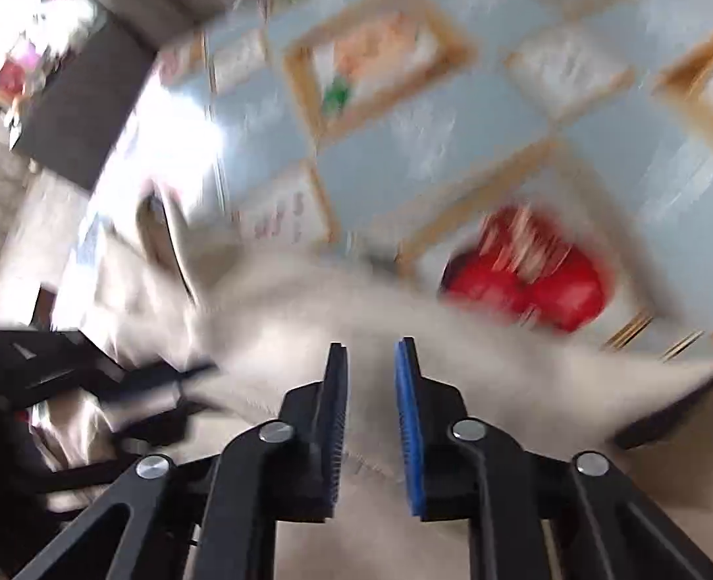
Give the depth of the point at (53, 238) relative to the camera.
132.6 centimetres.

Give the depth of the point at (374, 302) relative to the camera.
17.2 centimetres.

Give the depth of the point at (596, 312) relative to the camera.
16.1 centimetres.

